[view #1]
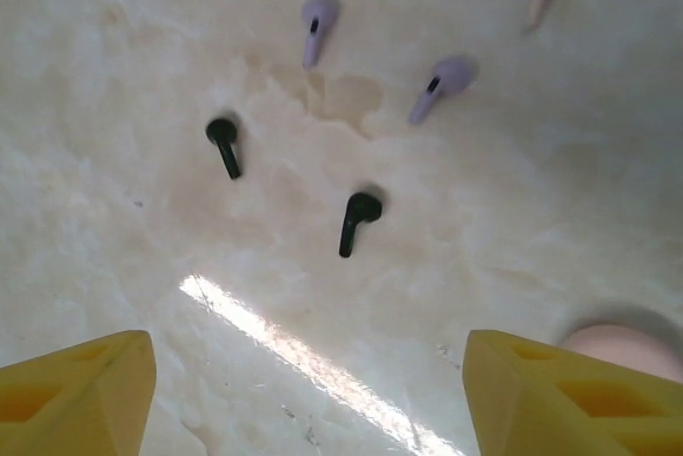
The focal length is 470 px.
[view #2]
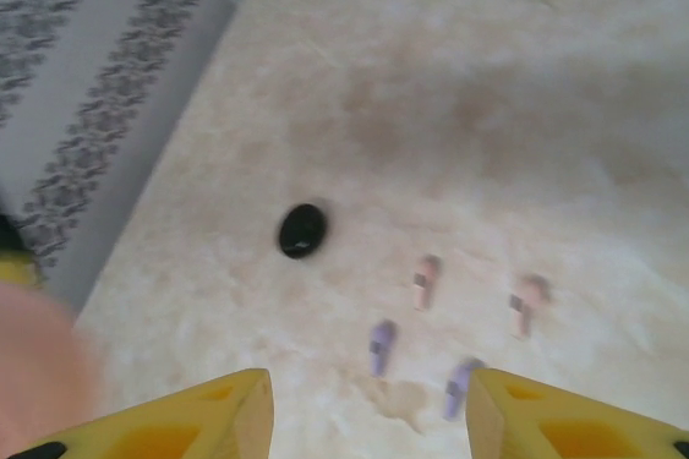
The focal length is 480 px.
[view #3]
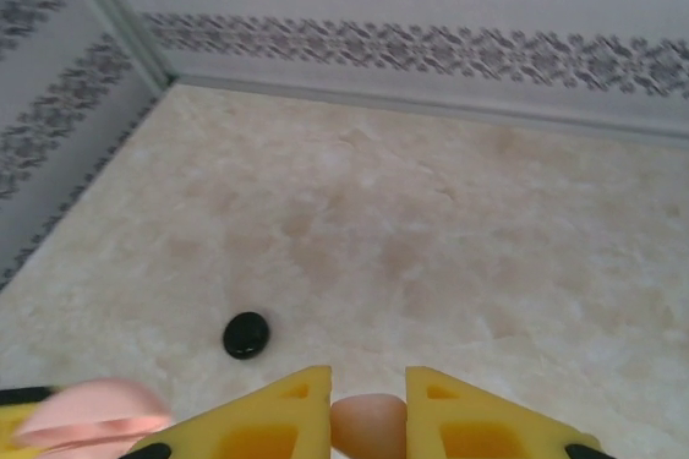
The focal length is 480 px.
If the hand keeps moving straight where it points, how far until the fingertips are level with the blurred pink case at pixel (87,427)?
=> 4.2 centimetres
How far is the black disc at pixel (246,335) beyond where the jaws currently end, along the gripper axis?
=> 31.0 centimetres
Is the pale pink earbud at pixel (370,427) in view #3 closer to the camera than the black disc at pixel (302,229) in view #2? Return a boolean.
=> true
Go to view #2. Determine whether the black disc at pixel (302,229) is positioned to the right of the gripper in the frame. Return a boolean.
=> false
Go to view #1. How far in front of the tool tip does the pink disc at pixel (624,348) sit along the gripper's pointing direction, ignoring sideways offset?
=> 6.0 centimetres
